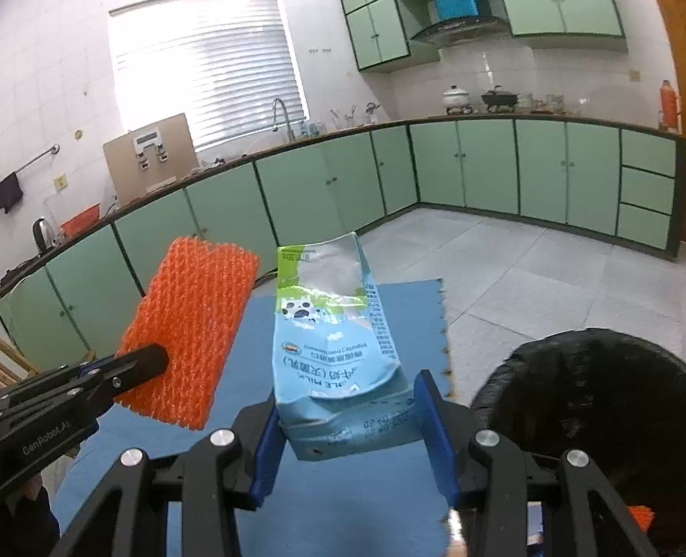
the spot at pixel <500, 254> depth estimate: 1.612 m.
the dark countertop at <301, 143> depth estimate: 1.826 m.
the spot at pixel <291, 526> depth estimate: 0.217 m.
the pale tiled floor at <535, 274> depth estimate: 1.361 m.
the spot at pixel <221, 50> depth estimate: 1.758 m.
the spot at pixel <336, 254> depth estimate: 0.171 m.
